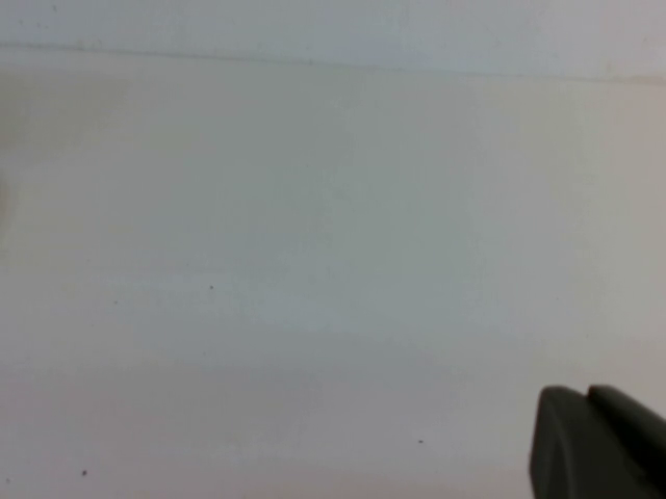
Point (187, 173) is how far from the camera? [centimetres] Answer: Around 39.5 centimetres.
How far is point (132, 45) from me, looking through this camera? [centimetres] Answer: Around 50.5 centimetres.
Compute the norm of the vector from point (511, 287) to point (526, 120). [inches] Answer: Around 7.6 inches.
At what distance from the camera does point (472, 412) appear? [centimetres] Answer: Around 28.3 centimetres.
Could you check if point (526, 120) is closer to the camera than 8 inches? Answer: No.
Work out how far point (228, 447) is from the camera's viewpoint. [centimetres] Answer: Around 25.7 centimetres.
